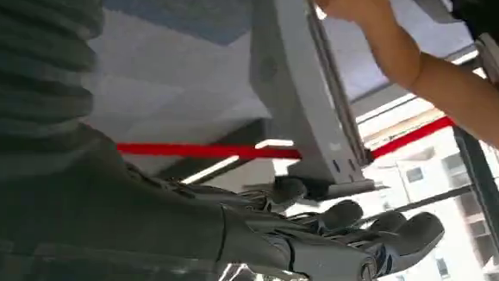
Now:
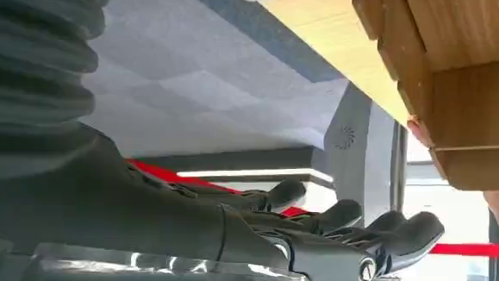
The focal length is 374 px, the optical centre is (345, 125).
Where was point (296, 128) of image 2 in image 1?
[235, 104]
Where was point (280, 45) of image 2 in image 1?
[173, 14]
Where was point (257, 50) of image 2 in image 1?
[152, 30]
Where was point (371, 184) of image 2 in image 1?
[310, 102]
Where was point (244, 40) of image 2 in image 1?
[133, 24]
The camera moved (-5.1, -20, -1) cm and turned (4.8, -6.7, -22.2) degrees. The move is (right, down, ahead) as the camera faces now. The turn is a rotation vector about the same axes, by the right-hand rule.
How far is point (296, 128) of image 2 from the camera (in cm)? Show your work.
Same point in image 1: (235, 104)
Lens distortion: small
With the camera's turn undone = (235, 104) rotated by (-4.8, 6.7, 22.2) degrees = (290, 104)
Disparity in y = 104 - 128 = -24 px
Pixels from centre = 104 - 125 = -21 px
Depth = (focal length * move down - pixels from centre * move ahead) / disparity = (374 * (-20) - (-21) * (-1)) / (-24) = (-7480 - 21) / (-24) = -7501 / (-24) = 312.5 cm
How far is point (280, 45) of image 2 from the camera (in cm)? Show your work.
Same point in image 1: (173, 14)
Lens distortion: small
With the camera's turn undone = (173, 14) rotated by (-4.8, 6.7, 22.2) degrees = (271, 5)
Disparity in y = 5 - 45 = -40 px
Pixels from centre = 5 - 125 = -120 px
Depth = (focal length * move down - pixels from centre * move ahead) / disparity = (374 * (-20) - (-120) * (-1)) / (-40) = (-7480 - 120) / (-40) = -7600 / (-40) = 190.0 cm
